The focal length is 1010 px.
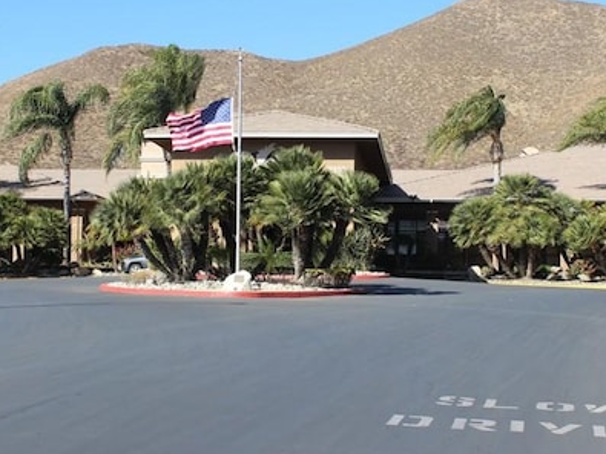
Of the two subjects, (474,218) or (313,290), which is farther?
(474,218)

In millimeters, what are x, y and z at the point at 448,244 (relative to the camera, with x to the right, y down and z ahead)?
(7921, 954, 55759)

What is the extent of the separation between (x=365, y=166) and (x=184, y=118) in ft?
65.6

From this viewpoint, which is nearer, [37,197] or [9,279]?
[9,279]

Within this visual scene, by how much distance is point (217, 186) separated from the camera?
33.2 meters

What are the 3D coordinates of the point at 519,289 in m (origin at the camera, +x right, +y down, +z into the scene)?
(8.41, 2.41, 40.09)

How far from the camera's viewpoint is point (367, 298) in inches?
1209

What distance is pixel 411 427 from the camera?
9.23m

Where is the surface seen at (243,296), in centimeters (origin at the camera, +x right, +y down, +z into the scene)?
(-179, 208, 3013)

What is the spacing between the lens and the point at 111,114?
180ft

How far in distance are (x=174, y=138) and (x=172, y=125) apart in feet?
2.24

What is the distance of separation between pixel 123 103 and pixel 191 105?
14.0 ft

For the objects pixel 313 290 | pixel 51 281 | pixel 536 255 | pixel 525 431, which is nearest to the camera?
pixel 525 431

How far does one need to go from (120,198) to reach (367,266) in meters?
18.6

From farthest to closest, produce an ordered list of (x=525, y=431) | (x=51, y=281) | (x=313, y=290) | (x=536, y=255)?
(x=536, y=255), (x=51, y=281), (x=313, y=290), (x=525, y=431)

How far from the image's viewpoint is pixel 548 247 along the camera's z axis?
51.1 metres

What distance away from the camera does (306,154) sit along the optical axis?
33739mm

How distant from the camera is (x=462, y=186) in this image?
190 feet

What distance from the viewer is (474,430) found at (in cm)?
920

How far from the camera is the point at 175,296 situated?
30.1 m

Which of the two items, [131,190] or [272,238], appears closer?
[131,190]

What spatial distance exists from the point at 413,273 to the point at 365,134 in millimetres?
11008

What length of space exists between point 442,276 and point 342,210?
68.8ft
